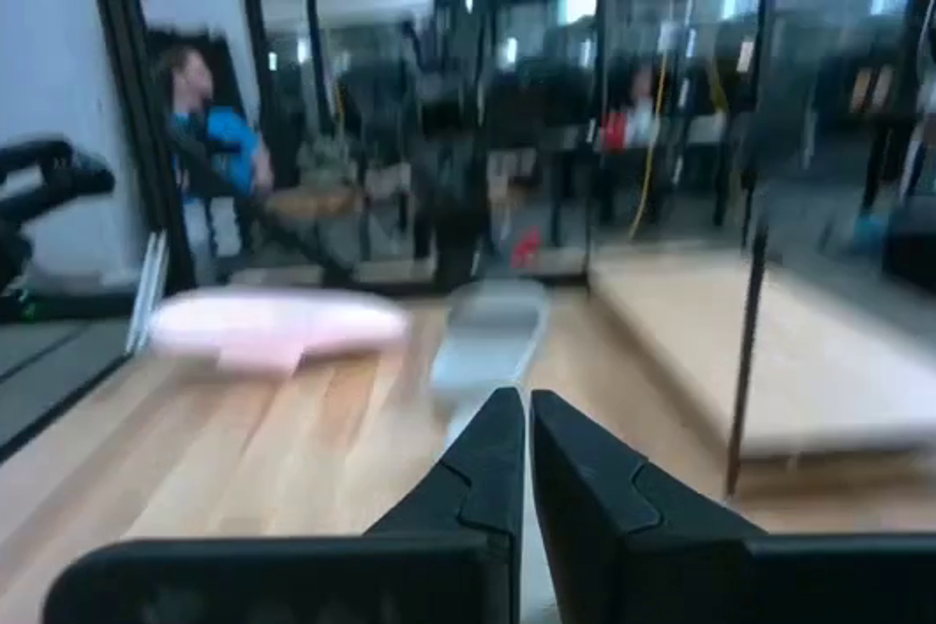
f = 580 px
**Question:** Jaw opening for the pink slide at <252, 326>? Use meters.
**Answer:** ~0.086 m.

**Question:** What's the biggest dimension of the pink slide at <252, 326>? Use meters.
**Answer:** ~0.242 m.

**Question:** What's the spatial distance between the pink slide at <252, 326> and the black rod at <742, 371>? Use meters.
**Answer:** ~0.423 m.

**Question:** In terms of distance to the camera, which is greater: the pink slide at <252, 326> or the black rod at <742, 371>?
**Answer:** The pink slide.

